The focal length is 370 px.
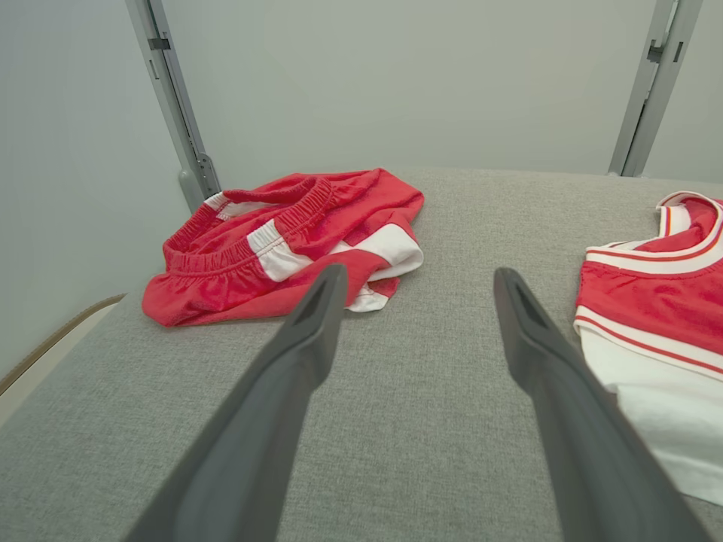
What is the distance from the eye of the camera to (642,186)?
1.299 ft

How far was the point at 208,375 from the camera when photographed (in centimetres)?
24.2

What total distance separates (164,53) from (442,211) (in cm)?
78.0

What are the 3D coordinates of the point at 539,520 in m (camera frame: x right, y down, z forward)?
(0.082, 0.116, 0.161)

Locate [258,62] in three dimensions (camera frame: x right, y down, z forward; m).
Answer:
(-0.215, -0.442, 0.788)

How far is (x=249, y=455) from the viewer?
63 millimetres

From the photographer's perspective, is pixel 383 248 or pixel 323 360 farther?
pixel 383 248

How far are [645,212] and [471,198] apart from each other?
0.176 m

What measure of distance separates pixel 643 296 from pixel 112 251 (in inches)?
30.25

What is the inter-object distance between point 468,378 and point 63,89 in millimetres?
704

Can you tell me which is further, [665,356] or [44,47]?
[44,47]

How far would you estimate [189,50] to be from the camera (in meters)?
0.808

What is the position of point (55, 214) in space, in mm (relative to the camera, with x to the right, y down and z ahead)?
(-448, -83, 581)

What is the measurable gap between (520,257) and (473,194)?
125mm

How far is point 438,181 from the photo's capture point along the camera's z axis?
43.3 centimetres

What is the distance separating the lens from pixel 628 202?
0.354 metres

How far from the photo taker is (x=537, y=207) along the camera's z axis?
1.171ft

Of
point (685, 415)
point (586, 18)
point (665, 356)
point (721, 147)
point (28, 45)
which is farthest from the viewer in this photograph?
point (721, 147)

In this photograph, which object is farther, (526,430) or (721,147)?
(721,147)

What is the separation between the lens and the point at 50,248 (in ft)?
1.890

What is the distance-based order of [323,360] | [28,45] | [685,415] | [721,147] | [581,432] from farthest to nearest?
[721,147]
[28,45]
[685,415]
[323,360]
[581,432]

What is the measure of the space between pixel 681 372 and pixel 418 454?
0.157 meters

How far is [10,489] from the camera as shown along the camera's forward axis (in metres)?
0.209
